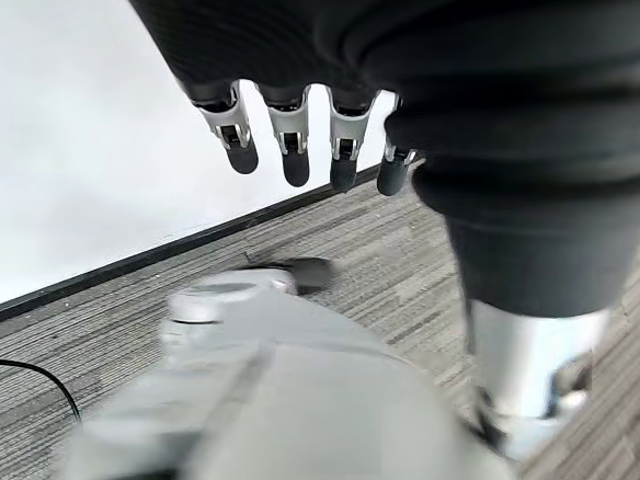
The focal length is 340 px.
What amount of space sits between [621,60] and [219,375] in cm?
12.5

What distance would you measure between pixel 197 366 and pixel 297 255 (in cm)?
51.9

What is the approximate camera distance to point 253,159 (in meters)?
0.171

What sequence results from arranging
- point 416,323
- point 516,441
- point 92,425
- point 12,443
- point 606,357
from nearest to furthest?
point 516,441, point 92,425, point 12,443, point 416,323, point 606,357

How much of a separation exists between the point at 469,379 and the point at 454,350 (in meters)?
0.072

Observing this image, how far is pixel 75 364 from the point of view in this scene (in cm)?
49.3

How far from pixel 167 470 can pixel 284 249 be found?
553 mm

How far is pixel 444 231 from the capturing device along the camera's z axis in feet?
2.541

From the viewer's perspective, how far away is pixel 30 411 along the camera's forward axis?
467mm

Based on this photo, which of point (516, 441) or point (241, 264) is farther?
point (241, 264)

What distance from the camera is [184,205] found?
0.501 m

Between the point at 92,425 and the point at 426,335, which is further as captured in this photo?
the point at 426,335

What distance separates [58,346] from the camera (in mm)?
492

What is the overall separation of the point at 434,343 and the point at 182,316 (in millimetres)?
618

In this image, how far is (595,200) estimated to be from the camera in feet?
0.157

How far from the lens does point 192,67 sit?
8.5 cm

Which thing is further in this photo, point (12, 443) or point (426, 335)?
point (426, 335)

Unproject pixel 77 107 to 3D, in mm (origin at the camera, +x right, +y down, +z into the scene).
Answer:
(-221, -119, 324)

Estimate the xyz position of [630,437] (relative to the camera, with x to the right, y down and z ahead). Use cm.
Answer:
(82.1, 52.3, 86.7)

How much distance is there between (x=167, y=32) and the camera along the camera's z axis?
0.074 meters

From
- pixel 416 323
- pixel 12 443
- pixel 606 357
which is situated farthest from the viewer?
pixel 606 357

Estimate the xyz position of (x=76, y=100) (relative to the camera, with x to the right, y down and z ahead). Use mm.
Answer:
(-218, -124, 318)

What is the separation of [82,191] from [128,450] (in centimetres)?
39.2
